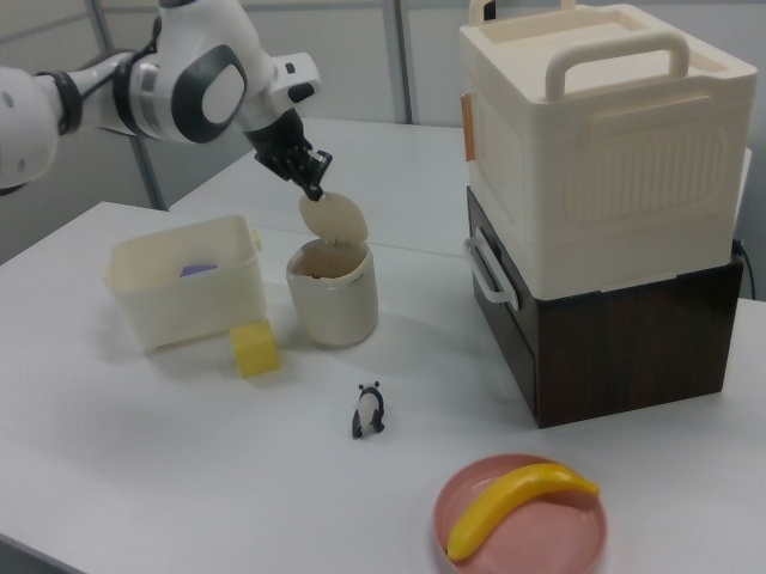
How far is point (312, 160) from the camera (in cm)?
99.0
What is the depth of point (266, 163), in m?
1.042
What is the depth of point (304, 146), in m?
0.978
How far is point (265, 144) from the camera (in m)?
0.945
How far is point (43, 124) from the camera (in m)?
0.629
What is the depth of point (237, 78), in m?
0.818
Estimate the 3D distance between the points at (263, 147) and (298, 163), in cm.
6.3
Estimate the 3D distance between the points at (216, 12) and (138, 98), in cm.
12.7
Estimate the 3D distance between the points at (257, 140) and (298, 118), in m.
0.062
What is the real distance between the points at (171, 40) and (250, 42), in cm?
9.4
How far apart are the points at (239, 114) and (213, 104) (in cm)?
9.9
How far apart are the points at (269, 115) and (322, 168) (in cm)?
11.1
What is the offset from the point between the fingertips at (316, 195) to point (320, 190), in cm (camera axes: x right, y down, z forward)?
0.7, -0.5, -1.5
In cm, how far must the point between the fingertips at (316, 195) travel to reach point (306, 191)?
2.3
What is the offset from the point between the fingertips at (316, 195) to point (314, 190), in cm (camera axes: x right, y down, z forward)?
-0.1, -0.4, -2.4
